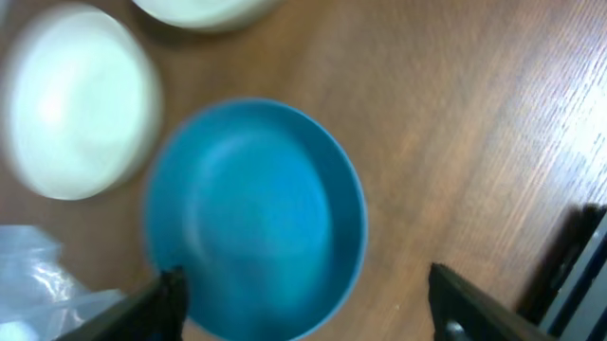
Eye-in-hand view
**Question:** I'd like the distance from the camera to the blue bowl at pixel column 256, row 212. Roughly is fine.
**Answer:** 294 mm.

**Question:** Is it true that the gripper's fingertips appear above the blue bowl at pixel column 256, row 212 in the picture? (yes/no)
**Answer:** No.

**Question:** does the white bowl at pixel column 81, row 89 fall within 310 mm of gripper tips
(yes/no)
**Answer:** No.

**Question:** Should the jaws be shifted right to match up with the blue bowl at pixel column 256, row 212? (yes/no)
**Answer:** No.

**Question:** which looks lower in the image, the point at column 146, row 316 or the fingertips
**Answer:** The point at column 146, row 316.

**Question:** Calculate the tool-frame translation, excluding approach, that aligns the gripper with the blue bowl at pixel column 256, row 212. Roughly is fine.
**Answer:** Left by 43 mm, down by 89 mm.

